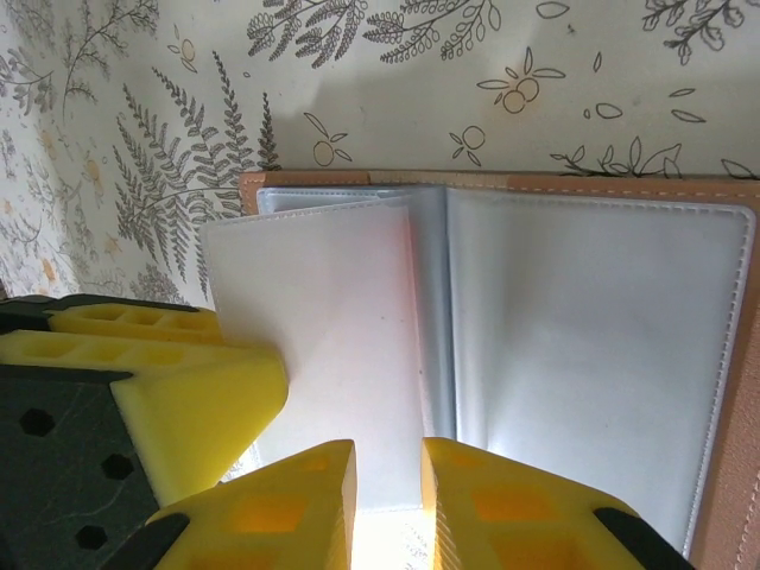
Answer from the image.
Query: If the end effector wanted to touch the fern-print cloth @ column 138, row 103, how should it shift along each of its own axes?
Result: left: 10.8 centimetres, then up: 5.8 centimetres, then forward: 14.9 centimetres
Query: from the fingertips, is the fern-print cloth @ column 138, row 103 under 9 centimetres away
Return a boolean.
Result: false
